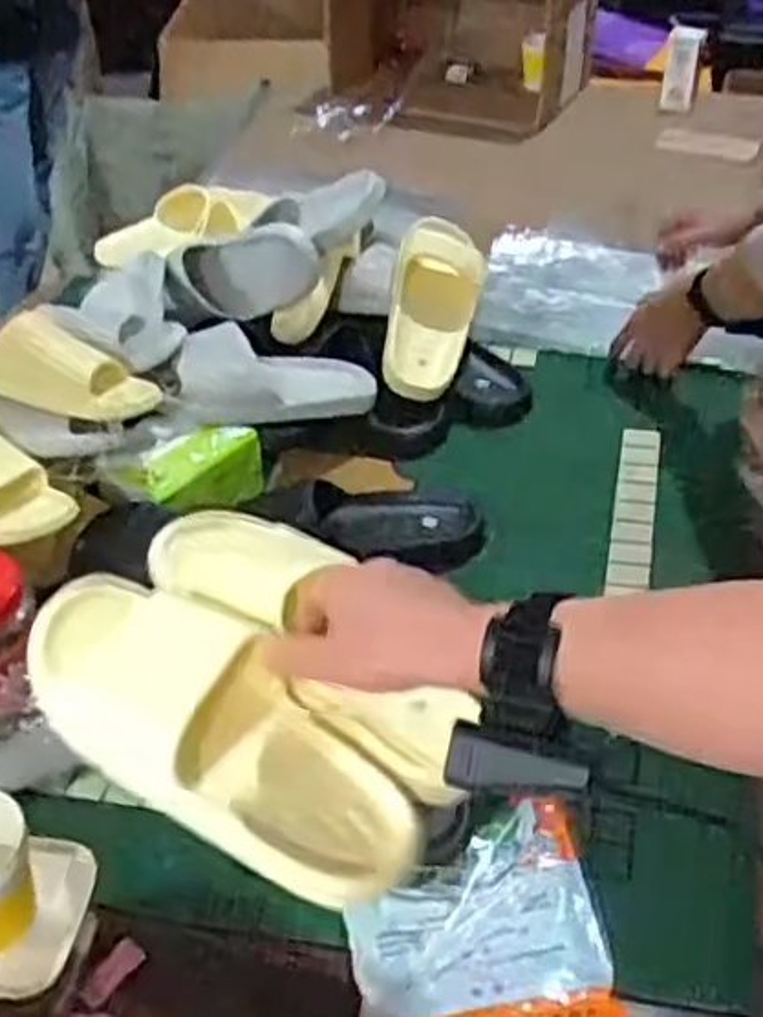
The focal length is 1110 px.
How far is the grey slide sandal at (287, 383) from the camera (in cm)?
112.6
